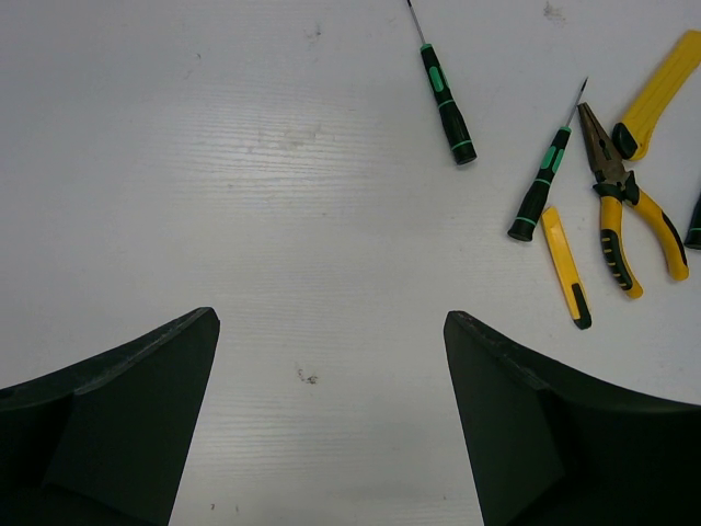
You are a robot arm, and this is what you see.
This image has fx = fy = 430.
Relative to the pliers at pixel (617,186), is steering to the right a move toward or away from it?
toward
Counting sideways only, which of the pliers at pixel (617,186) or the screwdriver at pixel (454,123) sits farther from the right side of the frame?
the screwdriver
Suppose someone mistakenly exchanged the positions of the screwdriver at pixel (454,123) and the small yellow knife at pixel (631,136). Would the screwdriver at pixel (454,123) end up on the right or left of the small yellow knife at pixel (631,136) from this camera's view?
right
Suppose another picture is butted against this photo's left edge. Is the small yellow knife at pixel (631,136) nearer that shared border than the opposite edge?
no
